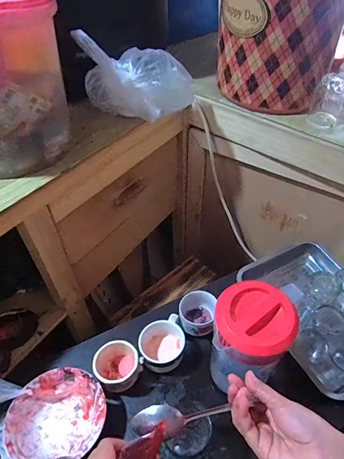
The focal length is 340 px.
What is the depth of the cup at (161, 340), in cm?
66.5
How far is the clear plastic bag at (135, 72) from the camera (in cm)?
66.9
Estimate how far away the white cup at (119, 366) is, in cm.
62.9
